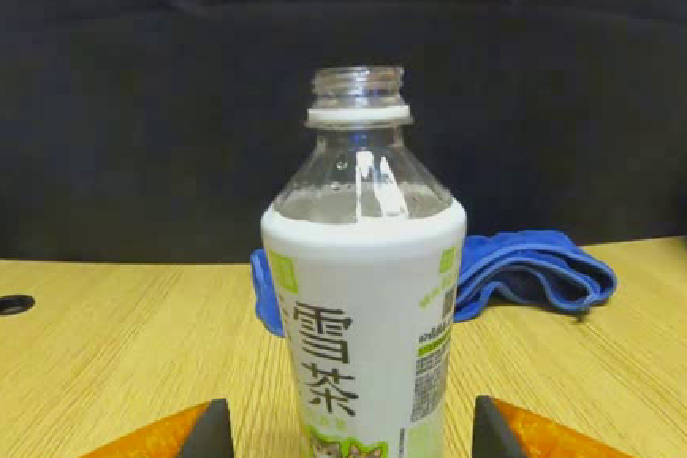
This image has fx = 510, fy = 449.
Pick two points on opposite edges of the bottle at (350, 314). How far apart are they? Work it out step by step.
True size ≈ 4.3 cm
Opposite edges: (280, 314), (451, 314)
Size in pixels = 451 - 280 = 171 px
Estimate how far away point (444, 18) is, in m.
0.447
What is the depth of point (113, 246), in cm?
52.1
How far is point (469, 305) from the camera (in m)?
0.392
